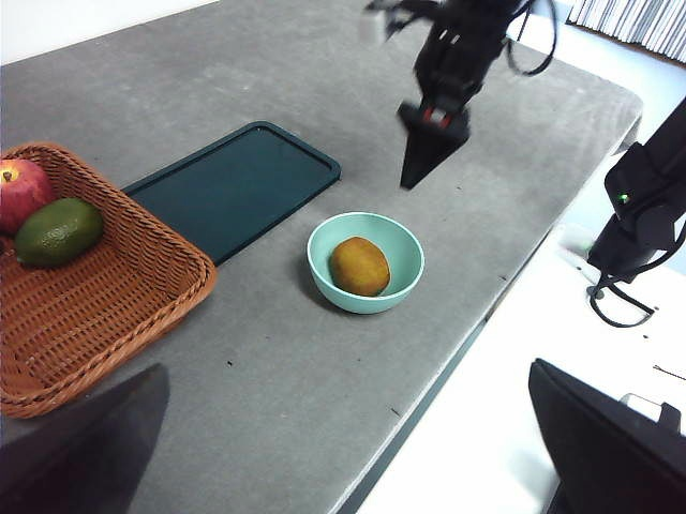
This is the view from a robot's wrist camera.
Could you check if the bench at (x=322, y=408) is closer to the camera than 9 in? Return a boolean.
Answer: False
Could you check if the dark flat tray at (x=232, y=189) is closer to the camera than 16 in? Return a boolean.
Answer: False
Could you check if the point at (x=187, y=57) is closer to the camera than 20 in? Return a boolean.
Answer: False
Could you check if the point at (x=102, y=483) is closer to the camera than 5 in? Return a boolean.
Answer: True
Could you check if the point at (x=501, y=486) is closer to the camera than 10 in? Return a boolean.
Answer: False
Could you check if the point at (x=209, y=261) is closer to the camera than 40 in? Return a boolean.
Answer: True
